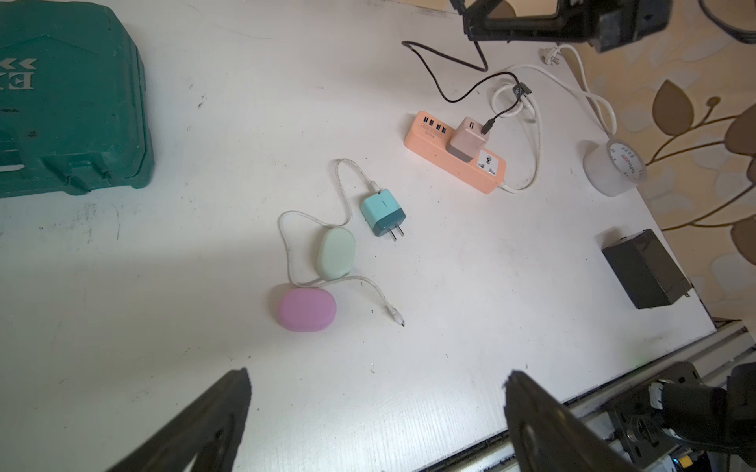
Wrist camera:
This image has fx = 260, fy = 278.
Question: so is the orange power strip near column 429, row 135 left of the tool tip or what
[A] No
[B] Yes
Answer: A

Question: Estimate how far the teal charger near column 382, row 210 sits to the left or right of the gripper tips.
Answer: right 0.007 m

Question: Along the approach direction, how far must the gripper still advance to reach the teal charger near column 382, row 210?
[A] 0.475 m
[B] 0.239 m
[C] 0.337 m
Answer: B

Question: vertical offset, wrist-cam image, gripper line to the orange power strip near column 429, row 135
[A] down 0.036 m
[B] up 0.036 m
Answer: B

